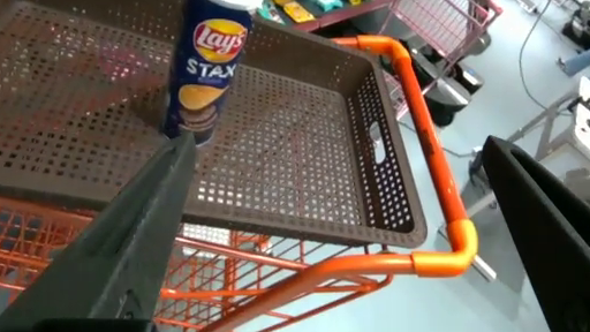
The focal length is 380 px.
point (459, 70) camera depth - 234.3 cm.
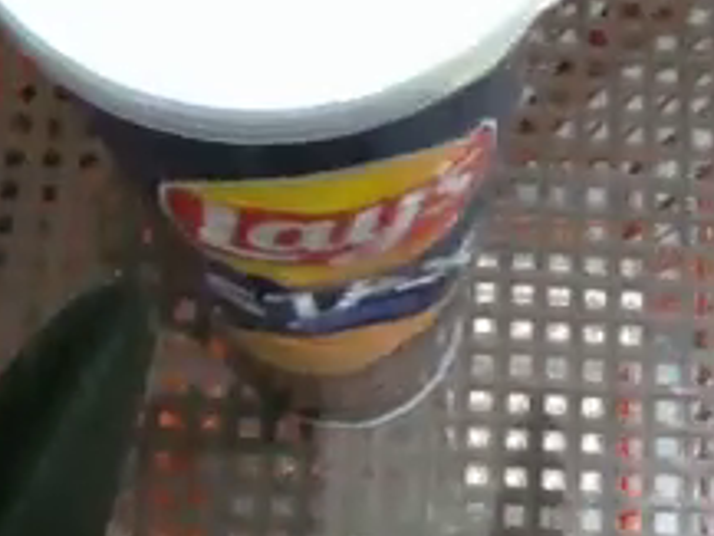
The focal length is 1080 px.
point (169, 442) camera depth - 32.2 cm.
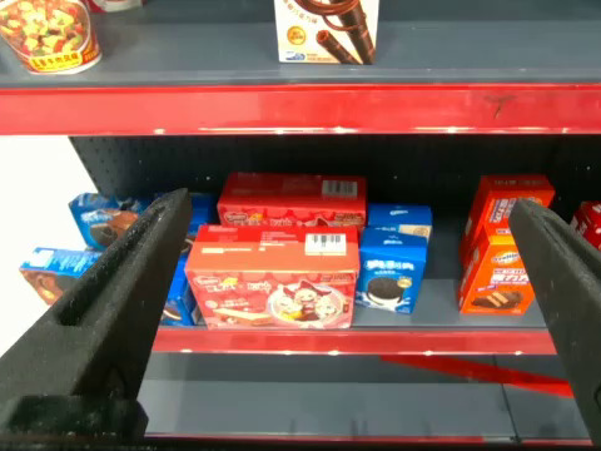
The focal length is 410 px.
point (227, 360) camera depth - 102.7 cm.
